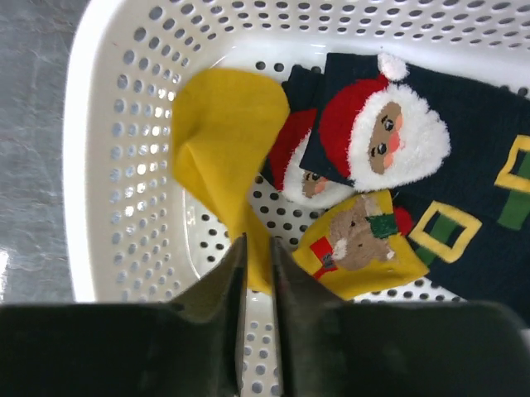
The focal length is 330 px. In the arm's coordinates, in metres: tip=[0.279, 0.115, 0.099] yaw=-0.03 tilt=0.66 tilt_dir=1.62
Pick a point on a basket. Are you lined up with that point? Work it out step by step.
Basket: at (144, 239)
Spot straight below the gripper: (266, 204)
Offset right in the picture ≈ -0.074 m
Offset up in the picture ≈ -0.014 m
Picture right, in the arm's axes = (cos(yaw), sin(yaw)) = (cos(-0.03), sin(-0.03)) = (1.000, -0.030)
Picture up, in the arm's axes = (-sin(yaw), cos(yaw)) = (0.030, 1.000)
Move = offset right * picture right + offset up * picture up = -0.074 * (1.000, -0.030) + (-0.014) * (0.030, 1.000) = (-0.074, -0.012) m
Goal = tip + move = (0.279, 0.115) + (-0.074, -0.012) = (0.205, 0.103) m
Distance to move = sqrt((-0.074)^2 + (-0.012)^2) = 0.075 m
Lined up (within 0.02 m)? 0.075 >= 0.02, so no
